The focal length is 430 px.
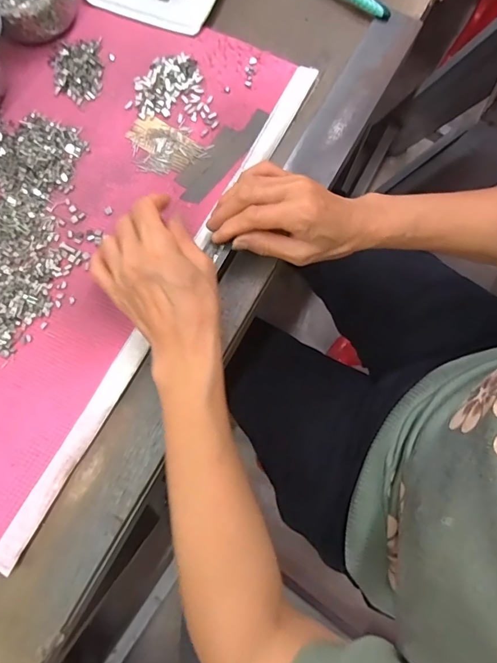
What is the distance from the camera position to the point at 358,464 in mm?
490

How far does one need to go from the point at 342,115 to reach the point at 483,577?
391mm

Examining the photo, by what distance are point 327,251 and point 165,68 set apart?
0.260 metres

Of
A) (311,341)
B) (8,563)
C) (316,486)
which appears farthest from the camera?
(311,341)

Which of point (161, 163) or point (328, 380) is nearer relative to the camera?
point (161, 163)

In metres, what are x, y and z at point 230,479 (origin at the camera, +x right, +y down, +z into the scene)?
(-0.013, 0.098, 0.308)

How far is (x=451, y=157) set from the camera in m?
0.597

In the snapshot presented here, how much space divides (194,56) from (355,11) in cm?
18.9

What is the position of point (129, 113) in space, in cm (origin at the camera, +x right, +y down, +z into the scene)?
(-12.2, -22.4, 41.6)

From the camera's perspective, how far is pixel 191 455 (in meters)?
0.304

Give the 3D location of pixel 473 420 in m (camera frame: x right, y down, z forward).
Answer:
(0.170, 0.064, 0.343)

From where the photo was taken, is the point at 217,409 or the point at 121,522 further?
the point at 121,522

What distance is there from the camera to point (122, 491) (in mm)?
379

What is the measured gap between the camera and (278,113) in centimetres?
41.3

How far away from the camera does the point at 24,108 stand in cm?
41.7

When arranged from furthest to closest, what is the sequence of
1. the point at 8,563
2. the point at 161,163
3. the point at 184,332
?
the point at 161,163, the point at 8,563, the point at 184,332

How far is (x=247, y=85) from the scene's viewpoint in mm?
422

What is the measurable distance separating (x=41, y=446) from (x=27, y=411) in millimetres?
32

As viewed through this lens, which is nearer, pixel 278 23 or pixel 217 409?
pixel 217 409

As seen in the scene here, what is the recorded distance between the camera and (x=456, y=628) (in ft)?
0.778

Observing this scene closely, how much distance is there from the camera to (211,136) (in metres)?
0.414

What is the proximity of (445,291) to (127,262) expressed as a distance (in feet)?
1.248

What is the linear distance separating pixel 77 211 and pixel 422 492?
1.232 feet
